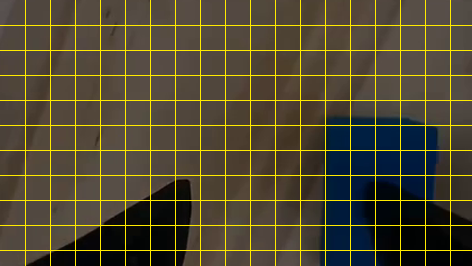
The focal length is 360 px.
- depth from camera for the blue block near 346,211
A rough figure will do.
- ~4 inches
